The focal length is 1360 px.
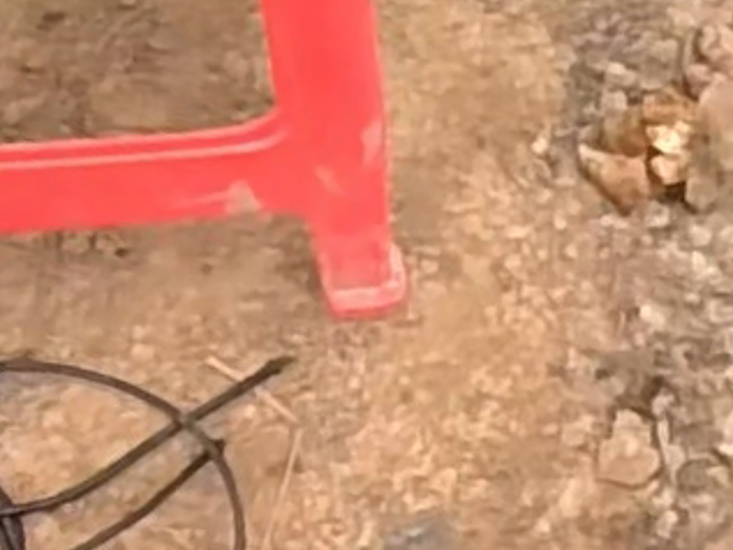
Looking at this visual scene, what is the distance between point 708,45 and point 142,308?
1.571 ft

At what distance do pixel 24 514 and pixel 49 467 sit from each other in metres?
0.035

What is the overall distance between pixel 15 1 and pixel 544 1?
0.416 m

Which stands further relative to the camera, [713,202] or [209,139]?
[713,202]

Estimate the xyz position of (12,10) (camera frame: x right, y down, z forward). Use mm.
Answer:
(-277, -208, 1056)

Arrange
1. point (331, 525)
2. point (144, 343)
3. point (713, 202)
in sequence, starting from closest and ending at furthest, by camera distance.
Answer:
point (331, 525) < point (144, 343) < point (713, 202)

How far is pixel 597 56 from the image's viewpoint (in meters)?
1.052

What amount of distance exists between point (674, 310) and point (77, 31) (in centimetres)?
49.3

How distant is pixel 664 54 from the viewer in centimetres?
105.4

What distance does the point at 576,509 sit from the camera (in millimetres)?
790

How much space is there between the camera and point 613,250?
0.924 metres

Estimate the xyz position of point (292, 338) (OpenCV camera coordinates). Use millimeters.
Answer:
(-47, 40, 856)

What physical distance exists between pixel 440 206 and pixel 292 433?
205mm

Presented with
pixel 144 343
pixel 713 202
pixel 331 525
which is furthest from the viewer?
pixel 713 202

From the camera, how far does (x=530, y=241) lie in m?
0.919

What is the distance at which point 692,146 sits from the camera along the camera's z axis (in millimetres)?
964

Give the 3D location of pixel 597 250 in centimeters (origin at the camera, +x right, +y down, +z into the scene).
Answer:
(15.3, -1.6, 92.1)

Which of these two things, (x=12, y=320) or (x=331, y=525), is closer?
(x=331, y=525)

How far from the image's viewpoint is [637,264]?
919mm

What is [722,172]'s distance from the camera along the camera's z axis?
3.177 feet

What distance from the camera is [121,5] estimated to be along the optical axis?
1061 mm

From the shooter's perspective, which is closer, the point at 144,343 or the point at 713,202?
the point at 144,343

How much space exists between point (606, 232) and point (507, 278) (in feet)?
0.283
